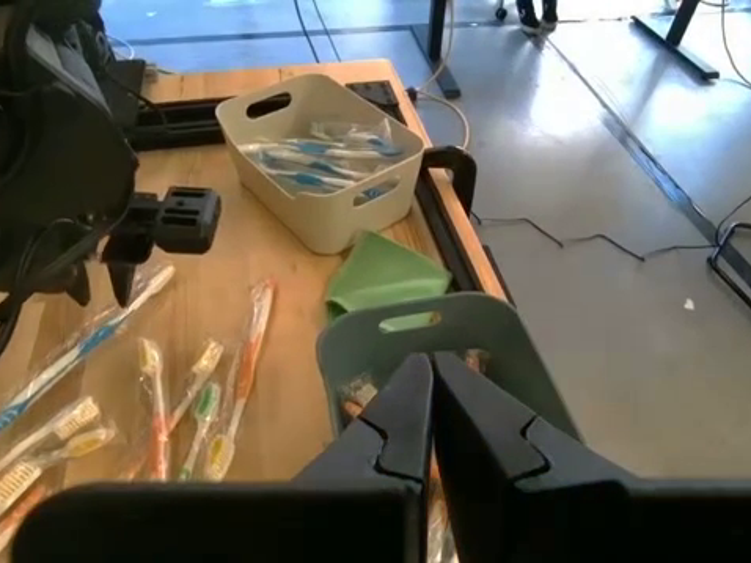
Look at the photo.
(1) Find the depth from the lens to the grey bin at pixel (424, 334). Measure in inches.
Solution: Roughly 14.8 in from the viewpoint.
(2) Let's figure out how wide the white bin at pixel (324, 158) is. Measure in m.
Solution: Looks like 0.152 m.
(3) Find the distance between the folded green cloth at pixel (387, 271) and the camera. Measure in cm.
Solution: Its depth is about 46.7 cm.
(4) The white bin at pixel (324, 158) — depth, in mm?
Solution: I'd estimate 510 mm.
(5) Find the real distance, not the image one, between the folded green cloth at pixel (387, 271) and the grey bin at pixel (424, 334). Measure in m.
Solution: Straight line: 0.106 m.
